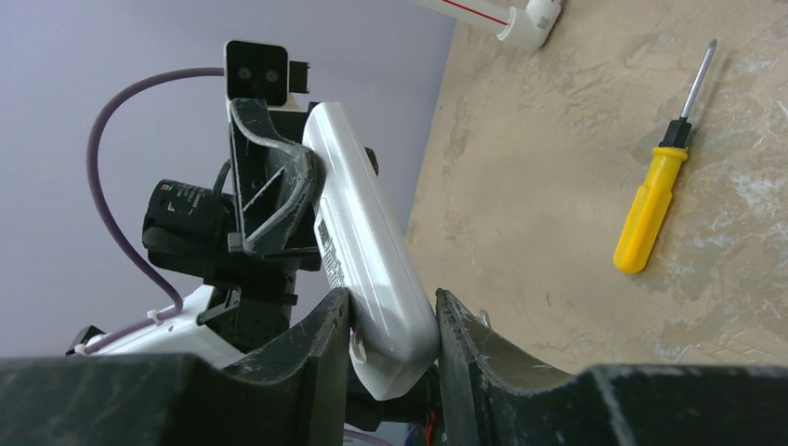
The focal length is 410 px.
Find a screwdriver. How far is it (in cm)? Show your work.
Position in the image: (652, 197)
Edges: (624, 272), (714, 40)
Size in the image = √((714 - 624)² + (272 - 40)²) = 249 px
Physical size ≈ 14.8 cm
Depth = focal length · physical size / size in the image = 410 · 14.8 / 249 = 24.4 cm
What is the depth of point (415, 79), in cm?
75.1
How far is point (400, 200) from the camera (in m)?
0.77
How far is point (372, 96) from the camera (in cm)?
73.5
